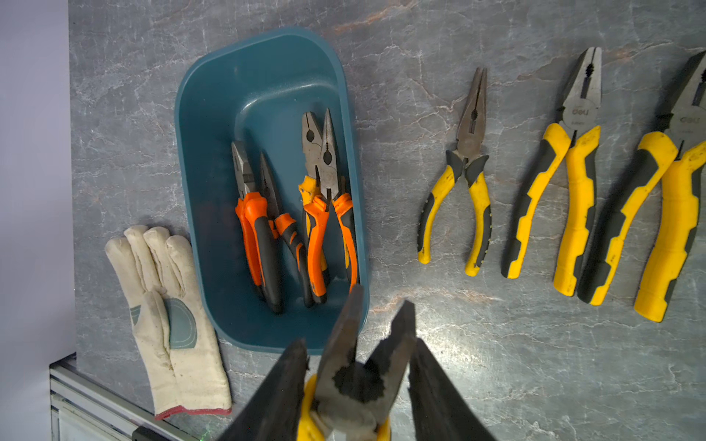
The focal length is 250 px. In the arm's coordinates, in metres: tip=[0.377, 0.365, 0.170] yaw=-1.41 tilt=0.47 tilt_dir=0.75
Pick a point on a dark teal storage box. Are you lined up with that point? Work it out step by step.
Dark teal storage box: at (248, 89)
Where the gripper would land: (355, 355)
Gap right in the picture ~ -0.152 m
Gap up in the picture ~ 0.155 m
Picture right, in the arm's axes = (cos(yaw), sin(yaw)) = (cos(-1.41), sin(-1.41)) = (0.160, -0.987)
Picture up, in the arm's axes = (-sin(yaw), cos(yaw)) = (0.987, 0.160)
Move = gap right * picture right + gap up * picture up = -0.152 * (0.160, -0.987) + 0.155 * (0.987, 0.160) = (0.129, 0.175) m
Goal = tip + move = (0.377, 0.365) + (0.129, 0.175) = (0.506, 0.540) m
Length of the move = sqrt(0.129**2 + 0.175**2) = 0.217 m
Lined up (within 0.02 m)? 0.217 >= 0.02, so no
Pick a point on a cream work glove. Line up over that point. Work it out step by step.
Cream work glove: at (150, 258)
Where the gripper would land: (355, 355)
Gap right in the picture ~ -0.319 m
Gap up in the picture ~ -0.022 m, after correcting for the viewing angle (in raw pixels, the point is above the landing spot)
Picture right, in the arm's axes = (cos(yaw), sin(yaw)) = (cos(-1.41), sin(-1.41)) = (0.160, -0.987)
Picture up, in the arm's axes = (-sin(yaw), cos(yaw)) = (0.987, 0.160)
Move = gap right * picture right + gap up * picture up = -0.319 * (0.160, -0.987) + (-0.022) * (0.987, 0.160) = (-0.073, 0.311) m
Goal = tip + move = (0.377, 0.365) + (-0.073, 0.311) = (0.304, 0.676) m
Length of the move = sqrt((-0.073)**2 + 0.311**2) = 0.319 m
Lined up before moving (within 0.02 m)? 0.319 >= 0.02, so no
